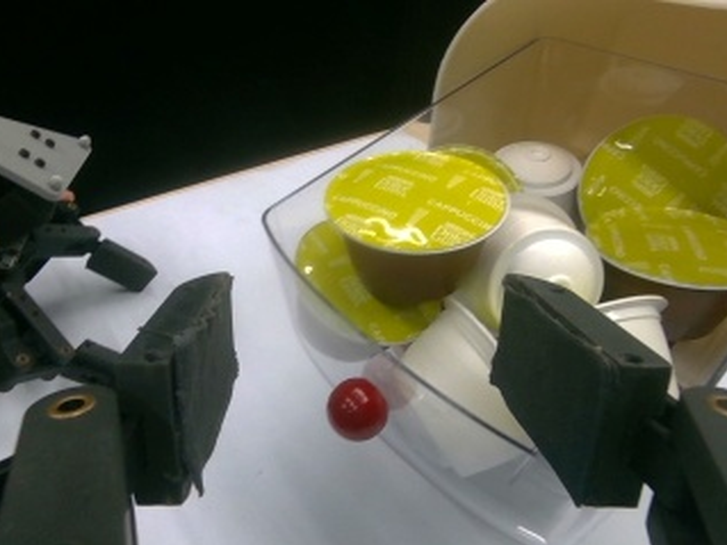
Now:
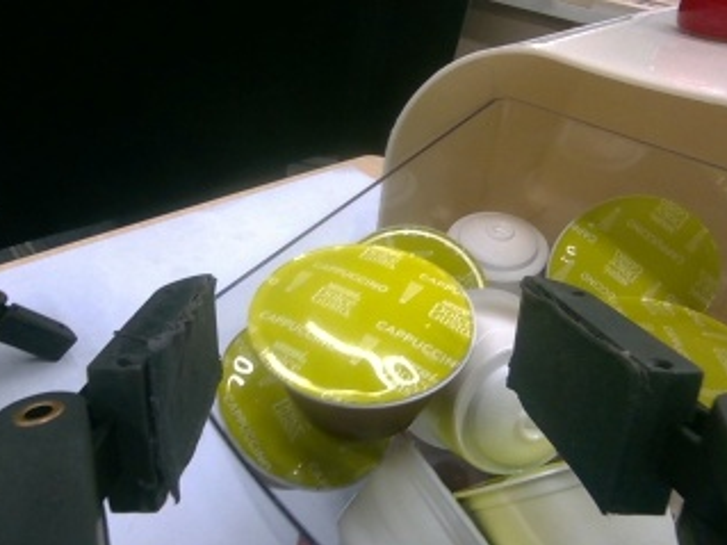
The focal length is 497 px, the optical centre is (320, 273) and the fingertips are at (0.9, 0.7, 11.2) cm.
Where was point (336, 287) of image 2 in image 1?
[394, 178]
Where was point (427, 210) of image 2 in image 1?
[472, 140]
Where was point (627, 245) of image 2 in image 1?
[653, 160]
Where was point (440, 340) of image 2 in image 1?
[479, 212]
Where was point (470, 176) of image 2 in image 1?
[512, 112]
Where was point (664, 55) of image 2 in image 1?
out of view
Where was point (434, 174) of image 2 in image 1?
[478, 107]
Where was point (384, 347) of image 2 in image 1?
[432, 216]
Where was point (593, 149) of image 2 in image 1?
[634, 91]
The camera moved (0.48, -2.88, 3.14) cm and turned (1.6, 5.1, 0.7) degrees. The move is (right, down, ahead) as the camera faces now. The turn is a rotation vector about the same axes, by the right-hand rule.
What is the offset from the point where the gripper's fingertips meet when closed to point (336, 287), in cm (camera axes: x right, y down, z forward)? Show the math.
In image 1: (394, 178)
Lens distortion: small
Corrected for the turn = (394, 178) rotated by (-1.6, -5.1, -0.7) degrees = (348, 192)
Parallax in y = 192 − 287 = -95 px
Pixels from centre = 192 − 273 = -81 px
Depth = (focal length × move down − pixels from centre × move ahead) ÷ parallax = (497 × (-2.88) − (-81) × 3.14) ÷ (-95) = (-1431.36 − (-254.34)) ÷ (-95) = -1177.02 ÷ (-95) = 12.4 cm
Right of the camera = (x − centre x) × depth ÷ focal length = (336 − 320) × 12.4 ÷ 497 = 0.4 cm
Down from the camera = (y − centre y) × depth ÷ focal length = (287 − 273) × 12.4 ÷ 497 = 0.3 cm
From the fingertips = (right, down, depth) − fingertips = (0.4, 0.3, 12.4) − (0.9, 0.7, 11.2) = (-0.5, -0.4, 1.2) cm
Between the fingers? maybe
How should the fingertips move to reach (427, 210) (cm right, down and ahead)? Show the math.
In image 1: (472, 140)
Lens distortion: small
Corrected for the turn = (472, 140) rotated by (-1.6, -5.1, -0.7) degrees = (422, 156)
Parallax in y = 156 − 210 = -54 px
Pixels from centre = 156 − 273 = -117 px
Depth = (focal length × move down − pixels from centre × move ahead) ÷ parallax = (497 × (-2.88) − (-117) × 3.14) ÷ (-54) = (-1431.36 − (-367.38)) ÷ (-54) = -1063.98 ÷ (-54) = 19.7 cm
Right of the camera = (x − centre x) × depth ÷ focal length = (427 − 320) × 19.7 ÷ 497 = 4.2 cm
Down from the camera = (y − centre y) × depth ÷ focal length = (210 − 273) × 19.7 ÷ 497 = -2.5 cm
From the fingertips = (right, down, depth) − fingertips = (4.2, -2.5, 19.7) − (0.9, 0.7, 11.2) = (3.3, -3.2, 8.5) cm
Between the fingers? no
